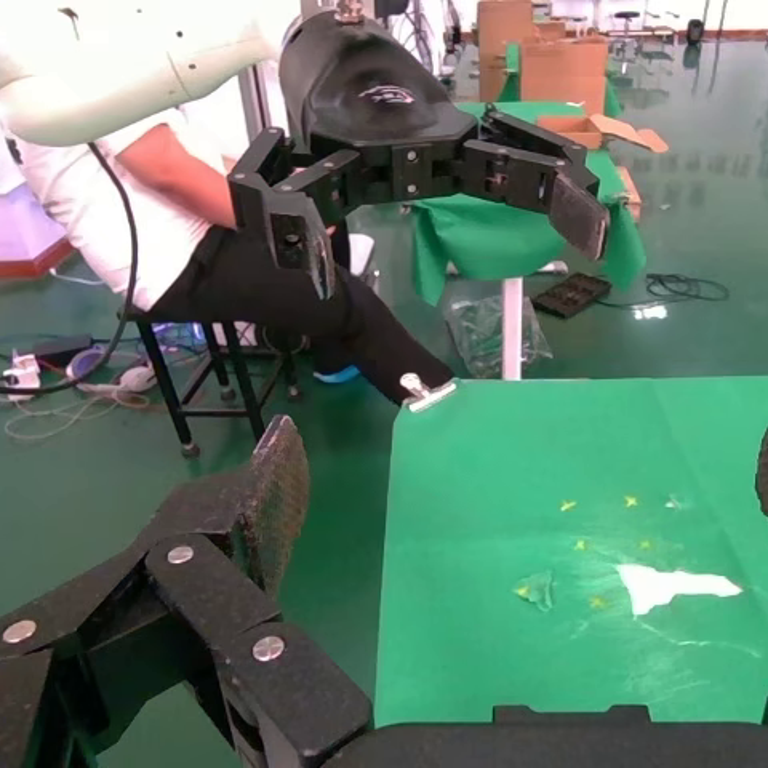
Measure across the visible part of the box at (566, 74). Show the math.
Physical size ~ 43.5 cm
Opposite edges: (520, 74), (605, 74)
Apparent size = 605 - 520 = 85 px
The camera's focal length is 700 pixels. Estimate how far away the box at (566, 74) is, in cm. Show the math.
Depth = focal length * physical size / apparent size = 700 * 43.5 / 85 = 358.2 cm
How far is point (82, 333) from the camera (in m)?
2.241
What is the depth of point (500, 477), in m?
0.750
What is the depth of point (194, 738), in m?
1.172
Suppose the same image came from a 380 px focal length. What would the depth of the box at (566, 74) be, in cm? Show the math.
Depth = focal length * physical size / apparent size = 380 * 43.5 / 85 = 194.5 cm
